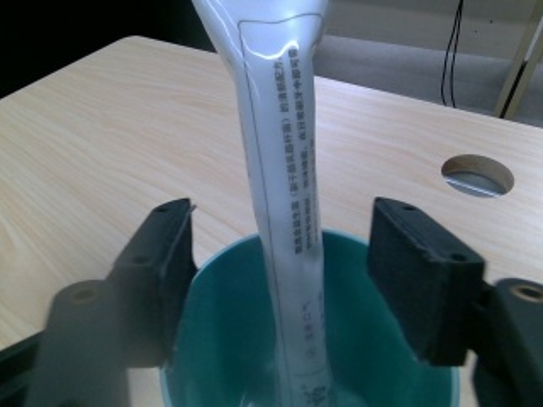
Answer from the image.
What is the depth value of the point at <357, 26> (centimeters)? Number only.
146.1
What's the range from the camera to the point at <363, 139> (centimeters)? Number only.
33.9
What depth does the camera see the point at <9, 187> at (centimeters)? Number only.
34.4
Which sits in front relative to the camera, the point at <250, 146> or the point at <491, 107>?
point at <250, 146>
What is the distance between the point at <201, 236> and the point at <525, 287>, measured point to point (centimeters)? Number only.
23.1
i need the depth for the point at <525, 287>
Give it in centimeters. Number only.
6.8
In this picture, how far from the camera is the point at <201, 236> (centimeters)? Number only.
27.7
